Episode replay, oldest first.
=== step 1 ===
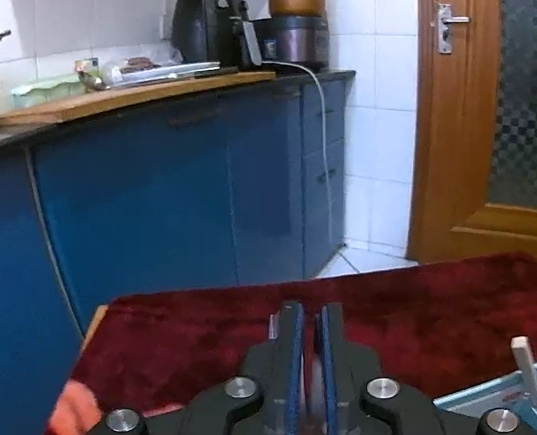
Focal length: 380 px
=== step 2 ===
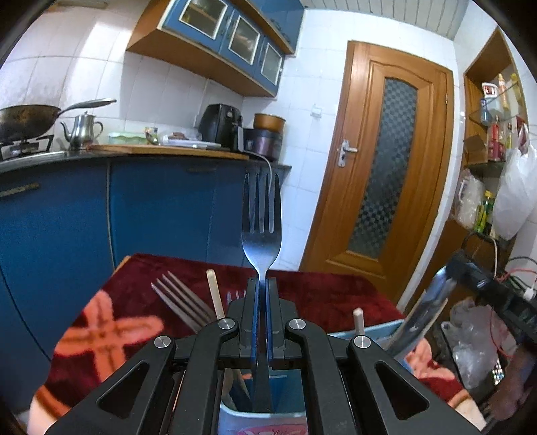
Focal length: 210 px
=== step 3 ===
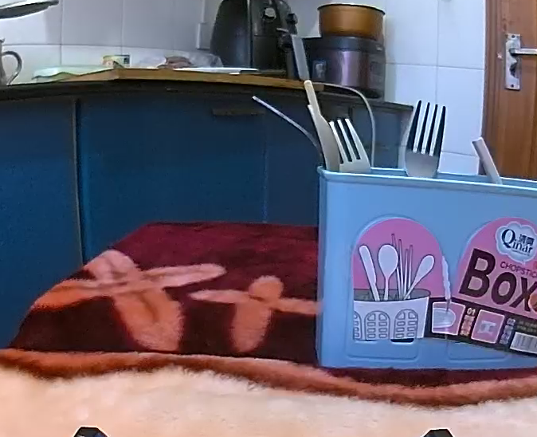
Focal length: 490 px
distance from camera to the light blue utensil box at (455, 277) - 10 inches
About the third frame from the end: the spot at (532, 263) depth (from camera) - 17 inches
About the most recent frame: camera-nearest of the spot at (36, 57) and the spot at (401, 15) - the spot at (36, 57)
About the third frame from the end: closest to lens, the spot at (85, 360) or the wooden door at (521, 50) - the spot at (85, 360)
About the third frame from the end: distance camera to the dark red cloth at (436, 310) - 14 inches
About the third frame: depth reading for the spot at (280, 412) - 9 inches
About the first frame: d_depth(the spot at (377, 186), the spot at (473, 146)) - 13 inches
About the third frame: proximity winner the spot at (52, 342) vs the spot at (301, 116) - the spot at (52, 342)
